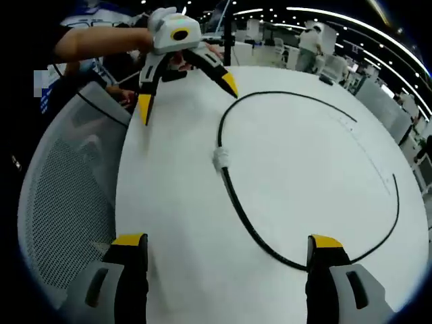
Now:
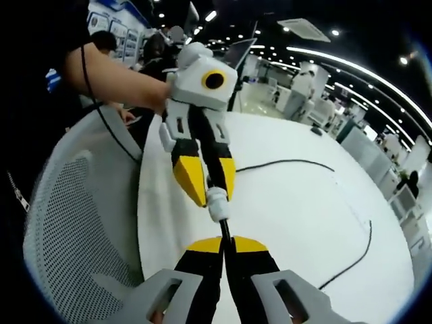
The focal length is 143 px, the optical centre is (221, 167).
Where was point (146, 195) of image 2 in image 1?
[133, 150]
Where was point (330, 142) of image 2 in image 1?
[342, 91]
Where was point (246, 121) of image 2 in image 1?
[244, 74]
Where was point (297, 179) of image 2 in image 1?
[300, 119]
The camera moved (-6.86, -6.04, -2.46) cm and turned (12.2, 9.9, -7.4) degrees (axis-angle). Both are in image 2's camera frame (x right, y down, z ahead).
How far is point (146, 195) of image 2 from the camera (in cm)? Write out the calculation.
In image 1: (133, 150)
Lens distortion: too large to triangulate
Depth by eye ≈ 23.7 cm
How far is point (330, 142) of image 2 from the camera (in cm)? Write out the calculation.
In image 1: (342, 91)
Lens distortion: too large to triangulate
Depth by eye ≈ 76.7 cm
